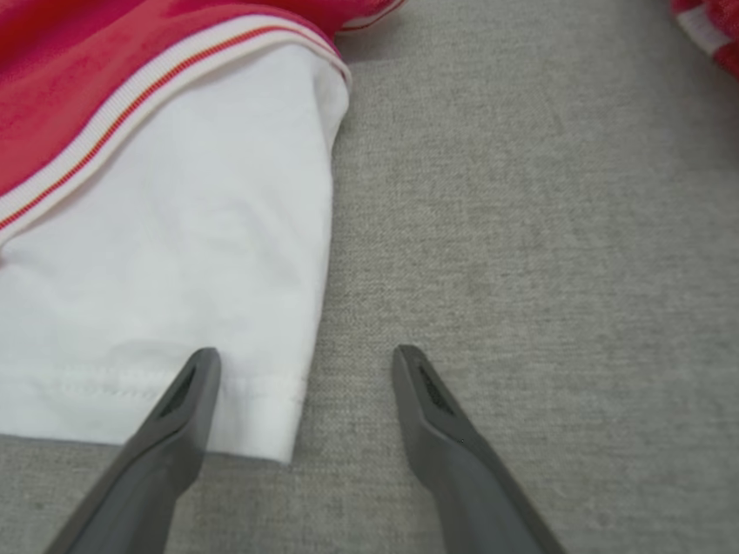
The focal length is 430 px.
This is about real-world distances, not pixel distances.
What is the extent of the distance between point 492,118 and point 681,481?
103mm

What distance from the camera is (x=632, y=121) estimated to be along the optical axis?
13.4cm

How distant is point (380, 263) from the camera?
0.369ft

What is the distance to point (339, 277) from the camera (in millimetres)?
111

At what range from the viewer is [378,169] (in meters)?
0.130

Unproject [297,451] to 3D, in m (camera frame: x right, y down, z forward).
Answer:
(-0.016, 0.038, 0.090)

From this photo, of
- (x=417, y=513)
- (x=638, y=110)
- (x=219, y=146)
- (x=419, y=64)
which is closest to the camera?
(x=417, y=513)

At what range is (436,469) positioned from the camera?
3.02 inches

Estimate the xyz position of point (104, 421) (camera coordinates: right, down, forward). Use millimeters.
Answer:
(-65, 35, 94)

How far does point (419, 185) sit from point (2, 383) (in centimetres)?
12.5

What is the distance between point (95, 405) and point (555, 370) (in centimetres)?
10.7

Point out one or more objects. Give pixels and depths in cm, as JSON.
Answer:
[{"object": "white sleeve", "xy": [153, 261], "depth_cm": 10.6}]

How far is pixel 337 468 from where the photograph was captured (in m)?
0.088

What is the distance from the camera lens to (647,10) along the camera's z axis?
16.5 centimetres

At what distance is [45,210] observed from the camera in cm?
11.1

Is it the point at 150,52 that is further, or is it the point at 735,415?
the point at 150,52

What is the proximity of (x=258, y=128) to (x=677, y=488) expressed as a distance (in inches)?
4.76
